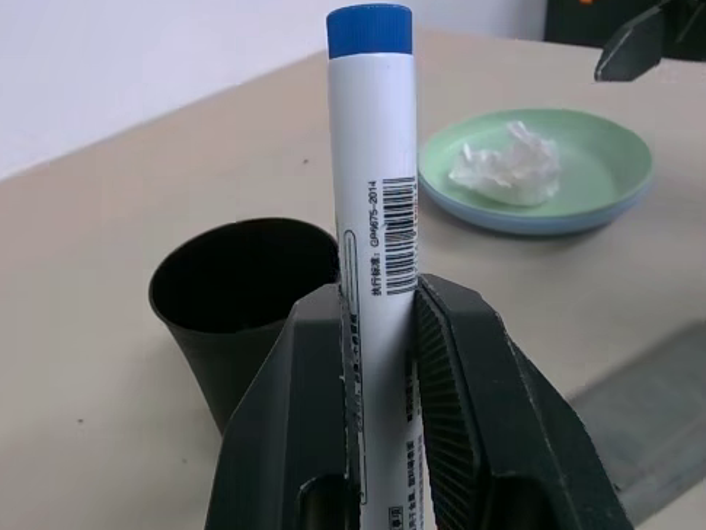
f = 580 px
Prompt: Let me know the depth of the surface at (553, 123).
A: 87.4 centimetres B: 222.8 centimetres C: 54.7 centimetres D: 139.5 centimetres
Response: C

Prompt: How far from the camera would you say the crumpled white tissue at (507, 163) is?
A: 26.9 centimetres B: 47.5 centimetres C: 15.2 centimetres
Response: B

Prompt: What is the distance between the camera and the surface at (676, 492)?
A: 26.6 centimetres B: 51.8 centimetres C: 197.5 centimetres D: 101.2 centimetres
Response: A

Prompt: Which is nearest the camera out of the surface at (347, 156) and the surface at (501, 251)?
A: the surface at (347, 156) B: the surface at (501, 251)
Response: A

